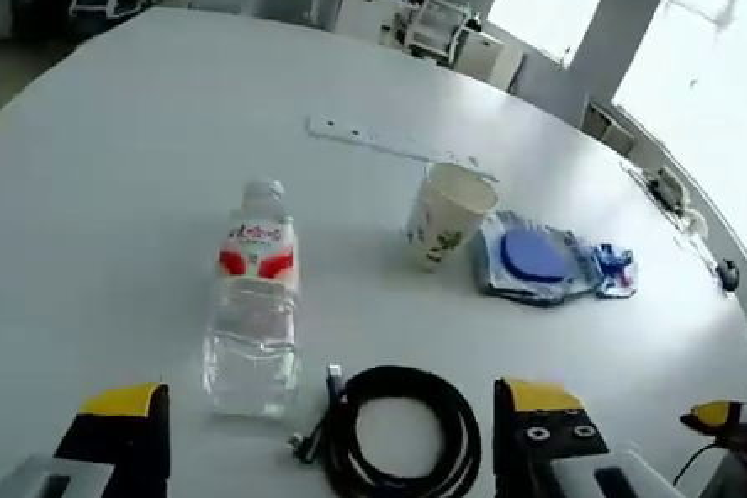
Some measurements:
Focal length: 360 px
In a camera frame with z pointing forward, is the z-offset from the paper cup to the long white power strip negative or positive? positive
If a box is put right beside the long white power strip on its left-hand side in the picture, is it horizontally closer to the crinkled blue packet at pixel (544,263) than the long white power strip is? no
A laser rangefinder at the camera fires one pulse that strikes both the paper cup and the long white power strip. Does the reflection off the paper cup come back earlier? yes
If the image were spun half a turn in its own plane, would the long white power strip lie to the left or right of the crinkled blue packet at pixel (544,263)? right
